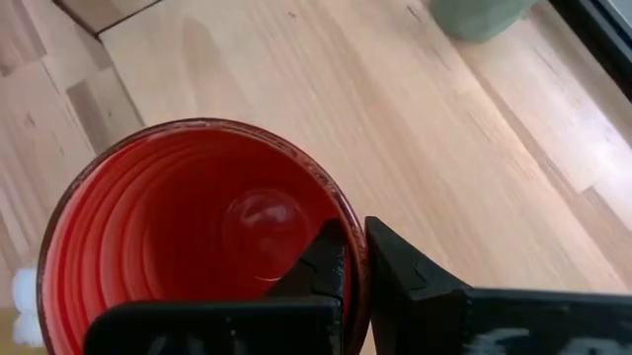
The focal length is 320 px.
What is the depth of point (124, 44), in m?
0.23
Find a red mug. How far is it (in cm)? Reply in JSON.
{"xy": [194, 210], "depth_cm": 13.7}
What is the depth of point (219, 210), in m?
0.14
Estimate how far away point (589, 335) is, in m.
0.04
